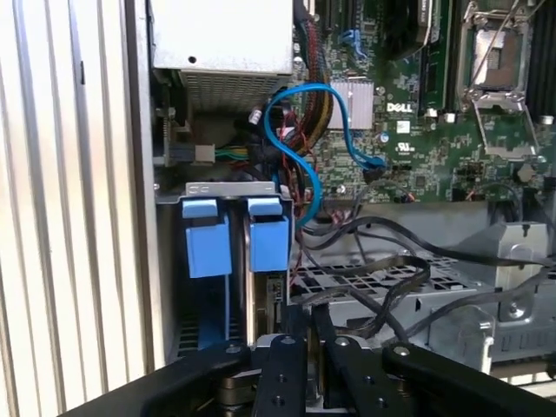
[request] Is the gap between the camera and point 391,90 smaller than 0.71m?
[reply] yes
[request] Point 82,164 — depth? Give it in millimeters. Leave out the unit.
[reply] 294
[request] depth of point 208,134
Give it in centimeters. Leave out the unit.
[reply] 29.4
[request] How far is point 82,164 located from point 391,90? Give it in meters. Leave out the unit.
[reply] 0.286
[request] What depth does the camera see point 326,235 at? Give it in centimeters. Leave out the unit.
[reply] 34.1
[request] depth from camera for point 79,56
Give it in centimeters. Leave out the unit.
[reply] 28.3
